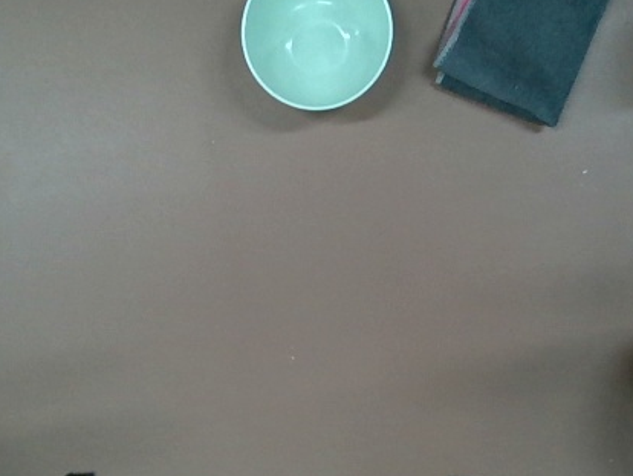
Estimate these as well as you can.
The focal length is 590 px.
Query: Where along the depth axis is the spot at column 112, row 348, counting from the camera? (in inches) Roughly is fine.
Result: 22 inches
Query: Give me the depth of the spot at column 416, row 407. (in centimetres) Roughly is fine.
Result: 56 centimetres
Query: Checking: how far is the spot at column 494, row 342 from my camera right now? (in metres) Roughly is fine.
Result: 0.55 metres
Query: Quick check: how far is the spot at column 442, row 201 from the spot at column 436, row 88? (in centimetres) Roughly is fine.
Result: 10 centimetres
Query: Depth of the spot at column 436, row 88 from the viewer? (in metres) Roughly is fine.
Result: 0.54 metres
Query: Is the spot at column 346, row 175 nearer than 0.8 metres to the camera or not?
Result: yes
